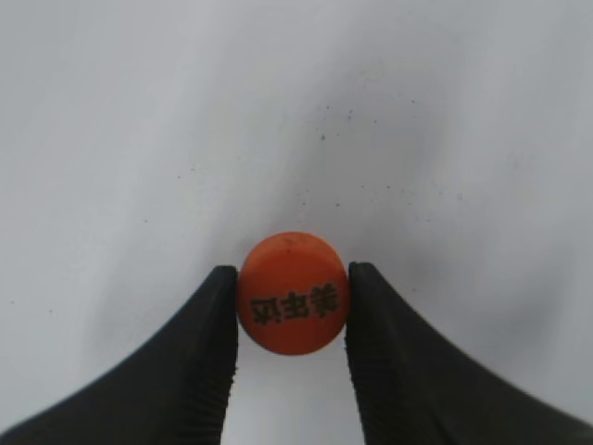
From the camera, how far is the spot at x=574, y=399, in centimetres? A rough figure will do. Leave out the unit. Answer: 15
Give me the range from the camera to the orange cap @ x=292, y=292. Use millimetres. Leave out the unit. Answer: 109
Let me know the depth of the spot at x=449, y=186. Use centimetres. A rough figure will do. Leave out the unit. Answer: 14
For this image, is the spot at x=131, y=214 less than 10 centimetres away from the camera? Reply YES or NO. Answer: NO.
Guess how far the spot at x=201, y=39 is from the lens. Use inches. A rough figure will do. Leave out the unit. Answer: 6
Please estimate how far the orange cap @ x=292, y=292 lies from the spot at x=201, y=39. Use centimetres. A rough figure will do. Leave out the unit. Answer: 8
